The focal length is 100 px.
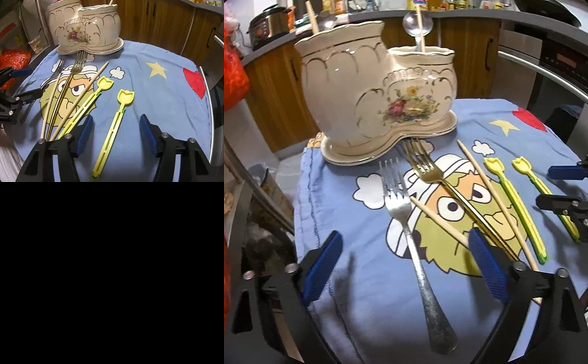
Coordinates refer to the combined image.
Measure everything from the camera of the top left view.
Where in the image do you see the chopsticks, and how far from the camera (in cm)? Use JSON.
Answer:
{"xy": [80, 96], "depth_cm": 15.5}

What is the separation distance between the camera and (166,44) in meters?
0.804

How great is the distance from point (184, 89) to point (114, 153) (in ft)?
0.545

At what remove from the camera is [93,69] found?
0.638 feet

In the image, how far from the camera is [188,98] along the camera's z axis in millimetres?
139

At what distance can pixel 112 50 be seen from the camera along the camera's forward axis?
0.195 metres

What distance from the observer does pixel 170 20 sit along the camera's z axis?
588 mm

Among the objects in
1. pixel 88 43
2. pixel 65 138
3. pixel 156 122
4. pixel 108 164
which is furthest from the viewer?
pixel 88 43

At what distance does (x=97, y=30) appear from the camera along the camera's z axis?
0.499 feet

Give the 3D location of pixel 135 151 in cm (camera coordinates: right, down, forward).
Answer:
(2.8, 7.6, 10.2)

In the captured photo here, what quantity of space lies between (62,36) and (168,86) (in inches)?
9.52

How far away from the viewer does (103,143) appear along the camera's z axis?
0.112 metres

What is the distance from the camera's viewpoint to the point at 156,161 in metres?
0.090

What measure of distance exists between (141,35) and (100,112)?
995 mm

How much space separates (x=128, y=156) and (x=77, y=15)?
25.8cm

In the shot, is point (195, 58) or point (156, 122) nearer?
point (156, 122)

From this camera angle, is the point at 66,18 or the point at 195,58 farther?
the point at 195,58

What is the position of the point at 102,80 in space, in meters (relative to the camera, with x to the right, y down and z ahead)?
(-0.018, -0.019, 0.172)

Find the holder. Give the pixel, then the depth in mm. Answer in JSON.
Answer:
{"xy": [85, 25], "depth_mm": 148}
